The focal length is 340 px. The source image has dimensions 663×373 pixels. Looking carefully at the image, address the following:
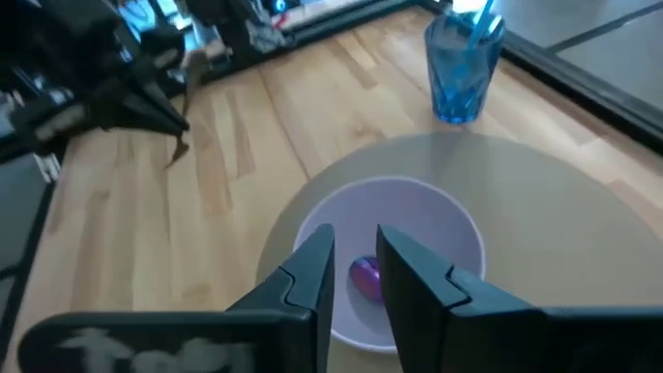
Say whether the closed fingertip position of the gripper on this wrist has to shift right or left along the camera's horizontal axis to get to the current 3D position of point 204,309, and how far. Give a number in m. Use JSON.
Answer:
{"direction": "left", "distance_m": 0.141}

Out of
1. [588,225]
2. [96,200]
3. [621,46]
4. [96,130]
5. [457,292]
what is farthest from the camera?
[621,46]

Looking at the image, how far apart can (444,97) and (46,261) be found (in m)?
0.560

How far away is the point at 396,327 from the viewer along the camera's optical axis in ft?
0.305

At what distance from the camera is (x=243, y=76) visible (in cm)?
64.4

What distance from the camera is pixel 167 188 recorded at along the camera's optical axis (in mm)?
483

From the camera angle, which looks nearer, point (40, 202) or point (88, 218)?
point (88, 218)

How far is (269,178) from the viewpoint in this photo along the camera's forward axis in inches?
17.79

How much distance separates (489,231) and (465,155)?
107mm

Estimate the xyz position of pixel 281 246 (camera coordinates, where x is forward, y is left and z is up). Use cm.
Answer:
(38.0, 5.5, -6.9)

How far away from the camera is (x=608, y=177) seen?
35.0cm

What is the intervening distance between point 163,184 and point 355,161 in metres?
0.282

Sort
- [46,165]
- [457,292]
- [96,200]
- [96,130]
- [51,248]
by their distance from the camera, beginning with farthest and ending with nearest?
[96,130]
[46,165]
[96,200]
[51,248]
[457,292]

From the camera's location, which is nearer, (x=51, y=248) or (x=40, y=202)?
(x=51, y=248)

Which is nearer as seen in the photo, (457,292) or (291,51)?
(457,292)

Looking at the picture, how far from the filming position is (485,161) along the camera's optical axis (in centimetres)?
39.7

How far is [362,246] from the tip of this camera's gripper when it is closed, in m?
0.219

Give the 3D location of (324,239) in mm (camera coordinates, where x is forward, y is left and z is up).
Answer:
(94, 1, -15)

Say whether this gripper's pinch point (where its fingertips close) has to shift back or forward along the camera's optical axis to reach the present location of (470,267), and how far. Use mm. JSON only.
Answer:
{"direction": "forward", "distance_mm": 155}

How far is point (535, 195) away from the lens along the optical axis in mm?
354

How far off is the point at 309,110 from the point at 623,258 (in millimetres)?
417

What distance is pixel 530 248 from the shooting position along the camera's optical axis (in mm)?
319

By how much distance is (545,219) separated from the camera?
13.18 inches

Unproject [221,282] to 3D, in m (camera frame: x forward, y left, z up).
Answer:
(0.366, 0.118, -0.106)

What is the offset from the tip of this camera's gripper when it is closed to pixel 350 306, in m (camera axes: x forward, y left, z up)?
(0.193, -0.008, -0.090)

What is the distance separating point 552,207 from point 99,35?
463 millimetres

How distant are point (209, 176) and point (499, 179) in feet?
1.229
